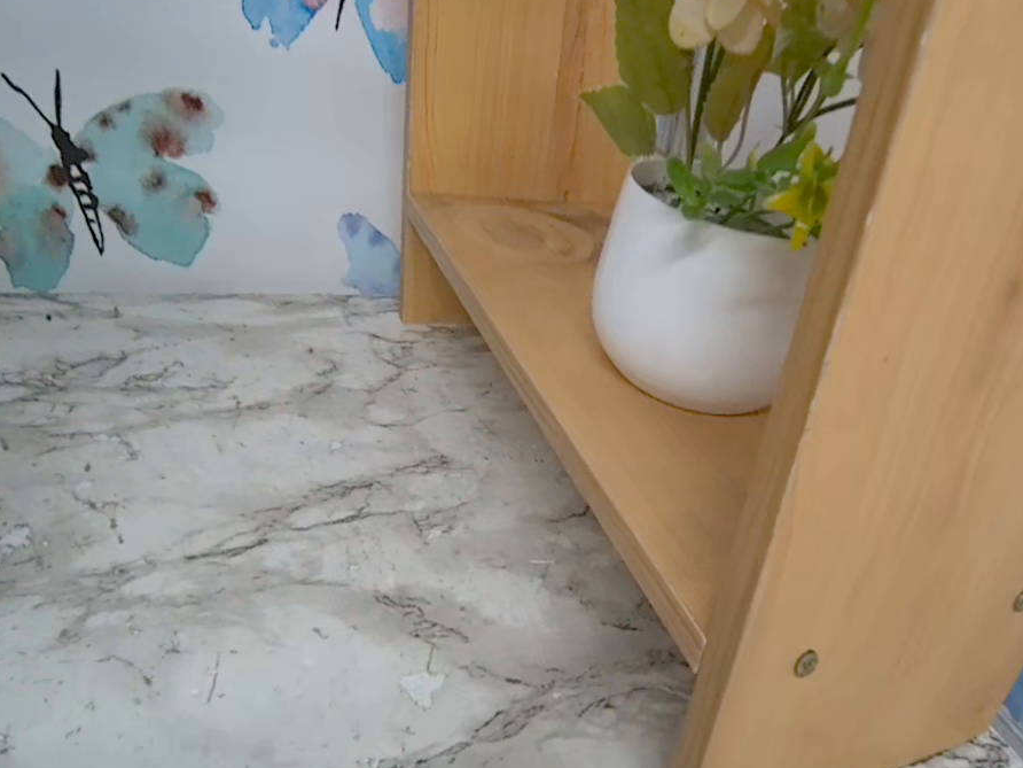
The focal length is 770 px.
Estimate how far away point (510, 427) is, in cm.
41.9
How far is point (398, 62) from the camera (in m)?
0.47
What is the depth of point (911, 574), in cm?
21.9
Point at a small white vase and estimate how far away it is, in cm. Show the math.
Location: (697, 285)
Edges: (662, 399), (720, 226)
Span in the image = sqrt((720 - 662)^2 + (399 - 226)^2) = 182 px
True span: about 6.6 cm
Depth = focal length * true span / span in the image = 770 * 6.6 / 182 = 27.9 cm
